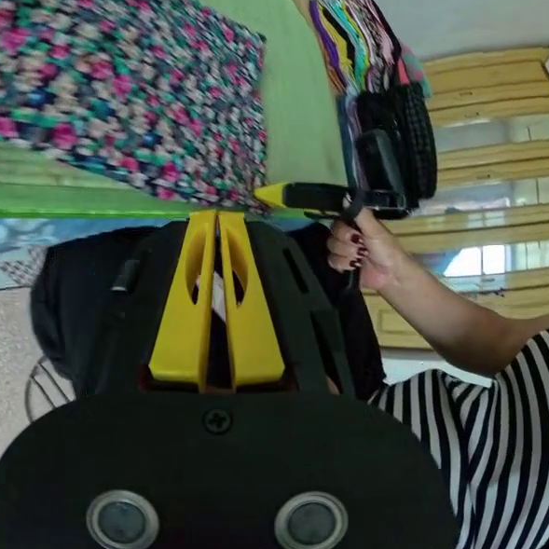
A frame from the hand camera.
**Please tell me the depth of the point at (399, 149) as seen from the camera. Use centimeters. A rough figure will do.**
77 cm

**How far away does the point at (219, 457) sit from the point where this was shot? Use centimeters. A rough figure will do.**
5 cm

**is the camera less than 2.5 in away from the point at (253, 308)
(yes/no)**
No

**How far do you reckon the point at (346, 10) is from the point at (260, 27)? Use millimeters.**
624 mm

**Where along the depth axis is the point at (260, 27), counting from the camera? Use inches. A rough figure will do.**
15 in

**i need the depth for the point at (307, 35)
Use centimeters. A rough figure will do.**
61 cm

